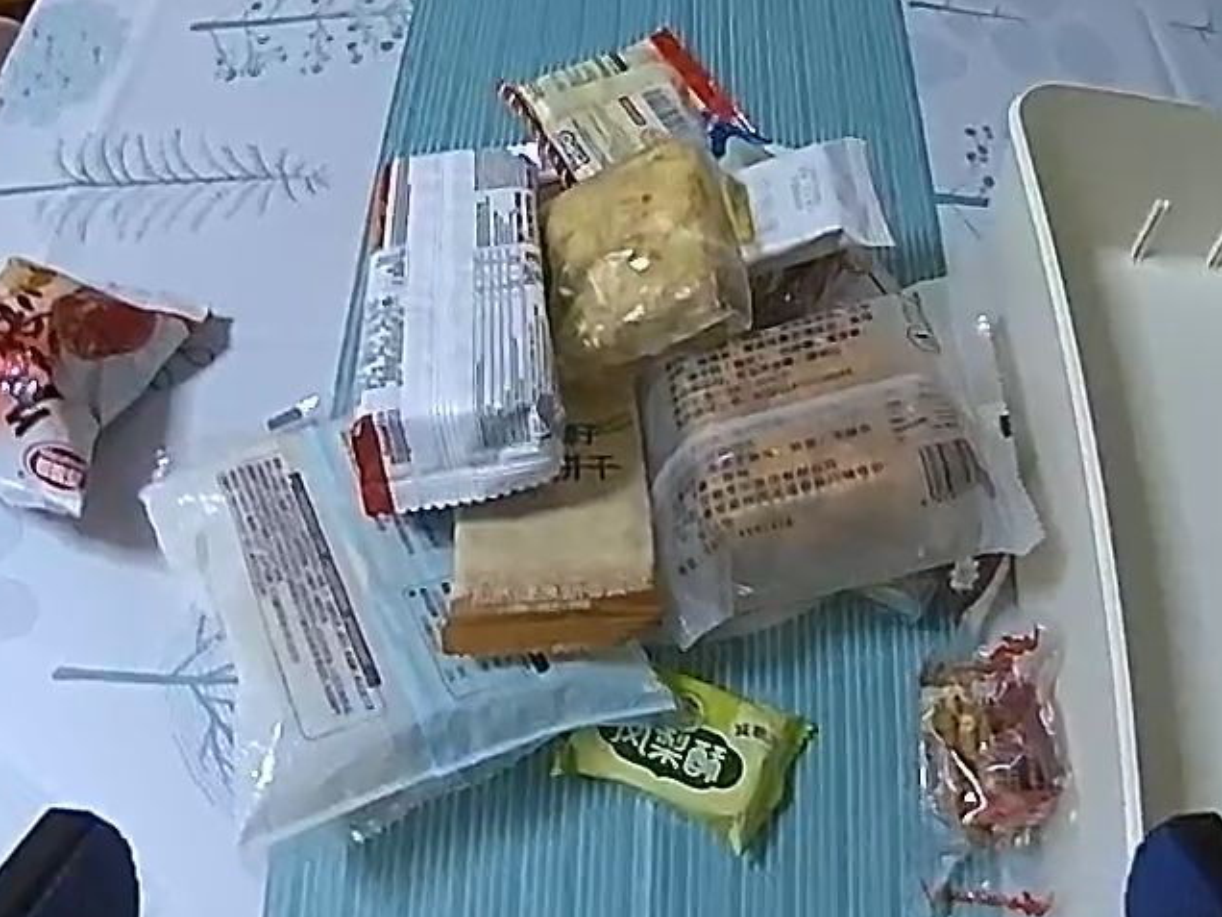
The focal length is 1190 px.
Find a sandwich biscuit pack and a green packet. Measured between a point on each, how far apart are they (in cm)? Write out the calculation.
Sandwich biscuit pack: at (550, 560), depth ≈ 34.7 cm
Green packet: at (684, 760), depth ≈ 35.2 cm
Offset across the image ≈ 7.3 cm
Depth offset = 35.2 - 34.7 = 0.5 cm
Straight-line distance = sqrt(offset across the image^2 + depth offset^2) = sqrt(7.3^2 + 0.5^2) = 7.3 cm
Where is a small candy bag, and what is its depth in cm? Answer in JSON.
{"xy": [992, 733], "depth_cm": 34.2}
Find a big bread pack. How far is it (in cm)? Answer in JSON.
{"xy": [819, 464], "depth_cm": 33.9}
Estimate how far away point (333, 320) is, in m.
0.440
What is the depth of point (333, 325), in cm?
43.9
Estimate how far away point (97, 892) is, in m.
0.102
